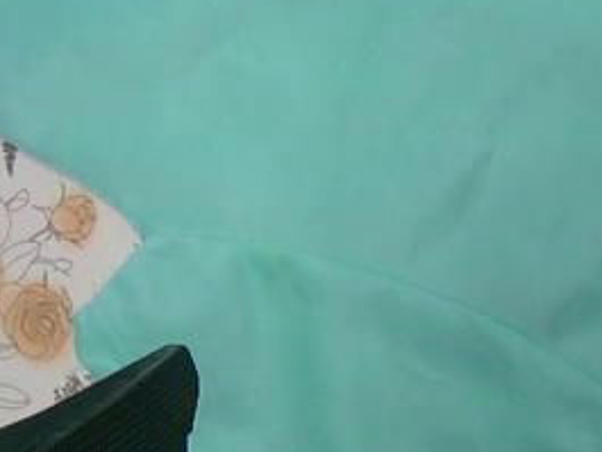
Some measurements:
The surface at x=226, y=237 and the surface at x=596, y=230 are 0.121 metres apart.
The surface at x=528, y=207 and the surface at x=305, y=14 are 0.097 metres apart.
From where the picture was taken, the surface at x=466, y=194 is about 0.263 metres away.
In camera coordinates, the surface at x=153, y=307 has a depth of 0.313 metres.
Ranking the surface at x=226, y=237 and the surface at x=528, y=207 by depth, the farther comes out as the surface at x=226, y=237.
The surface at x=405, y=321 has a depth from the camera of 0.270 metres.
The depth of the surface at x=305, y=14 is 0.292 metres.
